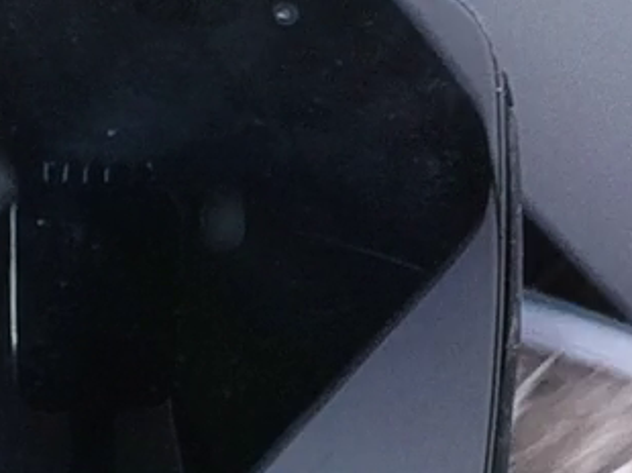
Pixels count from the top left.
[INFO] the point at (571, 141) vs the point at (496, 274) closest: The point at (496, 274)
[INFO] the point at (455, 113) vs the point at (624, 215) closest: The point at (455, 113)
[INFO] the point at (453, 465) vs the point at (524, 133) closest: The point at (453, 465)
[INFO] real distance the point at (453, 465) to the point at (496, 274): 0.9 inches
